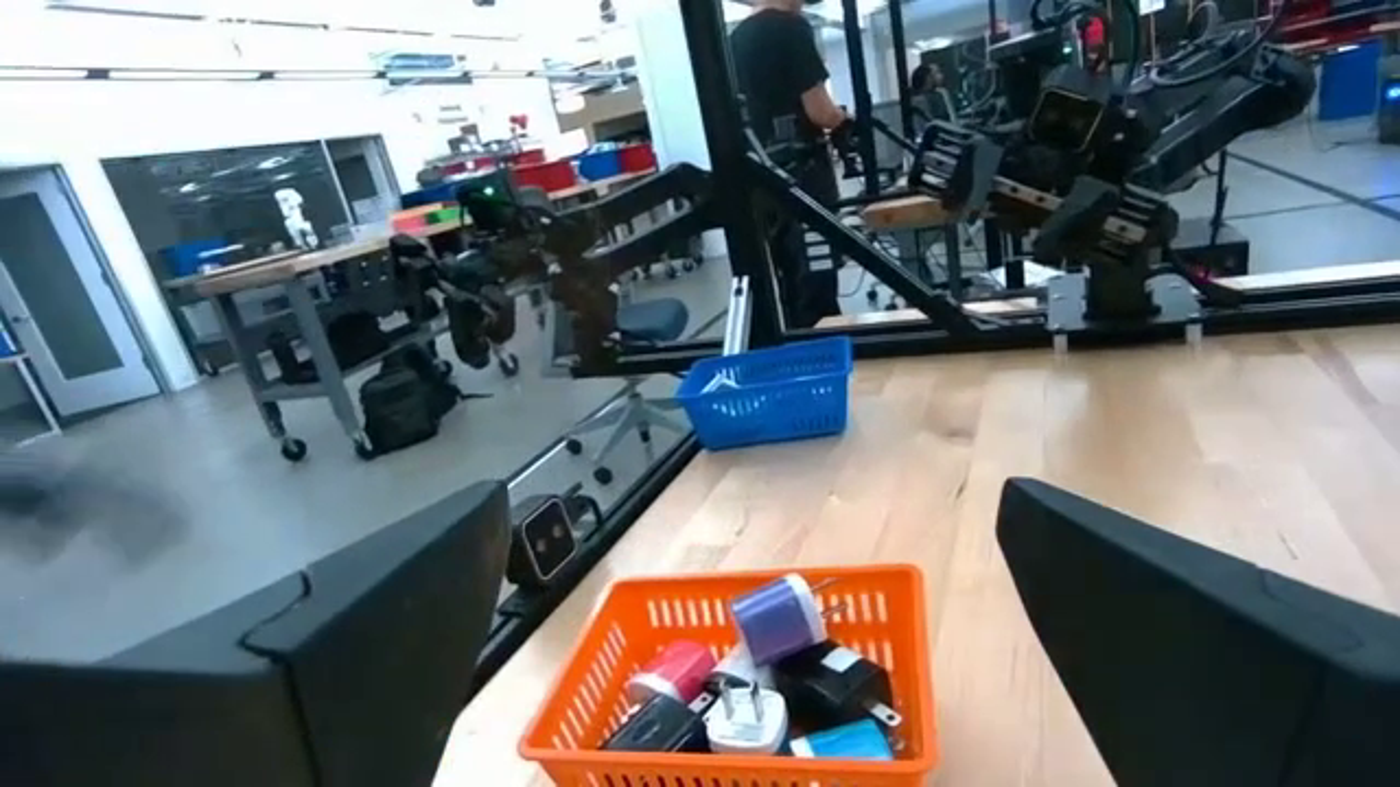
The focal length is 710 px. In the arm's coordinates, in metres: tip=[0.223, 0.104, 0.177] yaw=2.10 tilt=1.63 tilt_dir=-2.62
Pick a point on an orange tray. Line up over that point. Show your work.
Orange tray: pixel (659, 611)
Spot straight below the gripper: below the picture
Error right in the picture ≈ -0.063 m
Error up in the picture ≈ 0.200 m
Picture right, in the arm's axes = (cos(yaw), sin(yaw)) = (cos(2.10), sin(2.10)) = (-0.505, 0.863)
Picture up, in the arm's axes = (-sin(yaw), cos(yaw)) = (-0.863, -0.505)
Move = error right * picture right + error up * picture up = -0.063 * (-0.505, 0.863) + 0.200 * (-0.863, -0.505) = (-0.141, -0.155) m
New position = tip + move = (0.223, 0.104) + (-0.141, -0.155) = (0.082, -0.051) m
Distance to move = sqrt((-0.141)^2 + (-0.155)^2) = 0.210 m
Lined up before the move (within 0.02 m)? 0.210 >= 0.02, so no
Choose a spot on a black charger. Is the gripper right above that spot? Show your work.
Black charger: pixel (834, 685)
Spot straight below the gripper: below the picture
Error right in the picture ≈ 0.011 m
Error up in the picture ≈ 0.141 m
Picture right, in the arm's axes = (cos(yaw), sin(yaw)) = (cos(2.10), sin(2.10)) = (-0.505, 0.863)
Picture up, in the arm's axes = (-sin(yaw), cos(yaw)) = (-0.863, -0.505)
Move = error right * picture right + error up * picture up = 0.011 * (-0.505, 0.863) + 0.141 * (-0.863, -0.505) = (-0.127, -0.062) m
New position = tip + move = (0.223, 0.104) + (-0.127, -0.062) = (0.096, 0.042) m
Distance to move = sqrt((-0.127)^2 + (-0.062)^2) = 0.141 m
Lined up (within 0.02 m)? 0.141 >= 0.02, so no
